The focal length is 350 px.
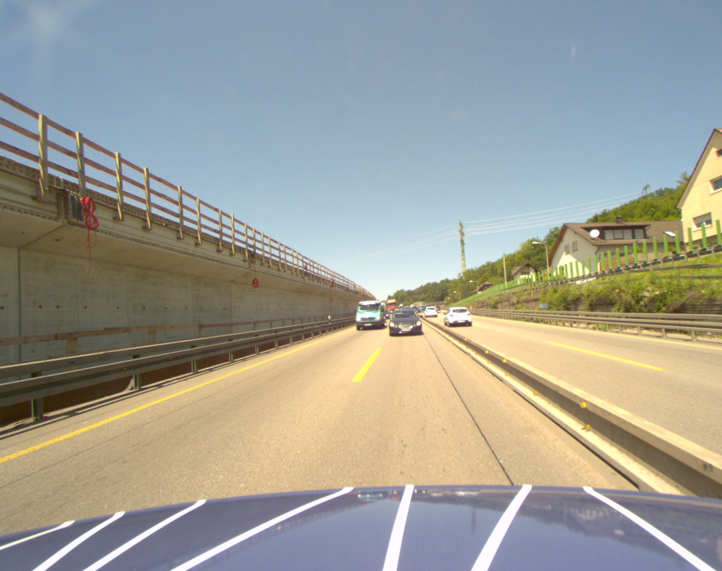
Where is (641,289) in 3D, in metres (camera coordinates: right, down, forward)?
(13.60, 0.17, 15.04)

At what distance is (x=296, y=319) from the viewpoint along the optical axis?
2492 centimetres

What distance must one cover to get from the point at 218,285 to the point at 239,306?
225 centimetres

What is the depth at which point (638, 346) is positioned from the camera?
406 inches

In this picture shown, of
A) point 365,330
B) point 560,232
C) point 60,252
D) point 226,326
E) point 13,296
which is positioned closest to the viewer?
point 13,296

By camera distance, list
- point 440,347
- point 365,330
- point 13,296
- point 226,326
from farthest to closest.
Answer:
point 365,330 → point 226,326 → point 440,347 → point 13,296

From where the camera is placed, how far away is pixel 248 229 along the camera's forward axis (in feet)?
63.9

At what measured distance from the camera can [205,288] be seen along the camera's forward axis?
56.6ft

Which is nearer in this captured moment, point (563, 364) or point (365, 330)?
point (563, 364)

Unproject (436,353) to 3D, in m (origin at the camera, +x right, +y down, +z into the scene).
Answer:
(2.74, 2.41, 11.87)

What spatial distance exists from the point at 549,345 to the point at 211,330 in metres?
15.1

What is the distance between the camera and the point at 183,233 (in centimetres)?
1436

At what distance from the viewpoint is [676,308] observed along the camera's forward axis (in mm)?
12398

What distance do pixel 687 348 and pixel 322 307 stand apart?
106ft

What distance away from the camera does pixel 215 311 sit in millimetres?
17874

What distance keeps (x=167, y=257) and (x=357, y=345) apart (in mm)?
7976

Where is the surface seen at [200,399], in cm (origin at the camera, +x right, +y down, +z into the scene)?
(-313, 230, 732)

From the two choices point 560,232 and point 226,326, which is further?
point 560,232

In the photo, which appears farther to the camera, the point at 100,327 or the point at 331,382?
the point at 100,327

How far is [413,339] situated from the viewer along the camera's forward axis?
17.1m

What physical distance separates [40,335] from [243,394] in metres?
6.25

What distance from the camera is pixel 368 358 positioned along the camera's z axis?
11.5 meters

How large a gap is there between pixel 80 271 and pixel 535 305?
91.5ft
